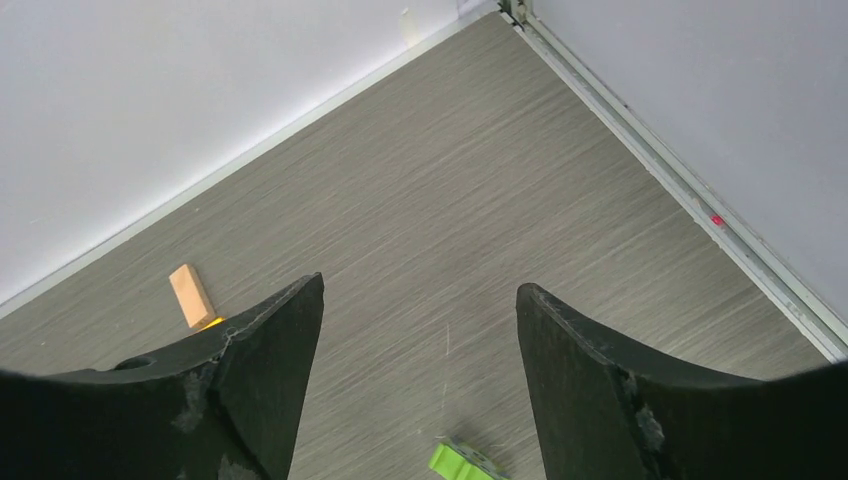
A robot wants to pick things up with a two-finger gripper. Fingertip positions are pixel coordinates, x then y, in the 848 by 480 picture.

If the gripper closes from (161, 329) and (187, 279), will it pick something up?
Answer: No

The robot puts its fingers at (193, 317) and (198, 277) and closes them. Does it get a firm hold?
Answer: No

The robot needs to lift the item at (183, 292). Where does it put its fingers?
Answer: [[166, 298], [228, 295]]

